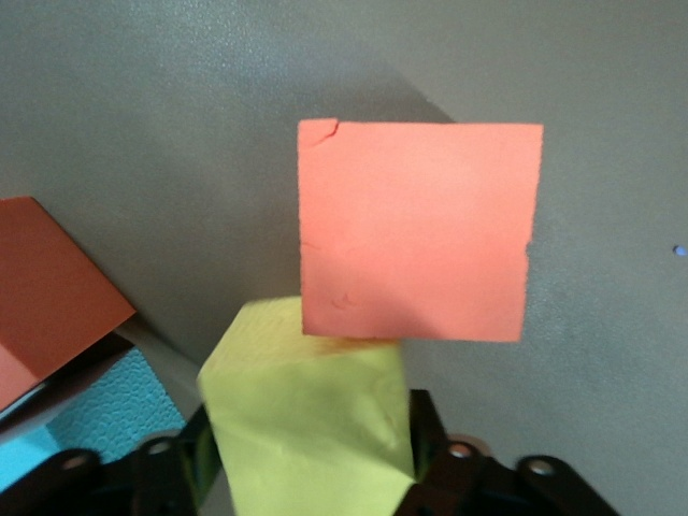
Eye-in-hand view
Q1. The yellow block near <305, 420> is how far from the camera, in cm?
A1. That's 12.4 centimeters.

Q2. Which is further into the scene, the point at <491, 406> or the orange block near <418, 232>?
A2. Farther: the point at <491, 406>

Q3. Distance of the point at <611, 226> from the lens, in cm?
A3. The depth is 17.0 centimeters.

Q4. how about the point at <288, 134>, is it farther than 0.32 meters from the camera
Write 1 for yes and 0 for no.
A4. 0

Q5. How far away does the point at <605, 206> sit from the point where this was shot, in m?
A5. Maybe 0.168 meters.

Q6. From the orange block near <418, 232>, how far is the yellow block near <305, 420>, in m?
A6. I get 0.065 meters.

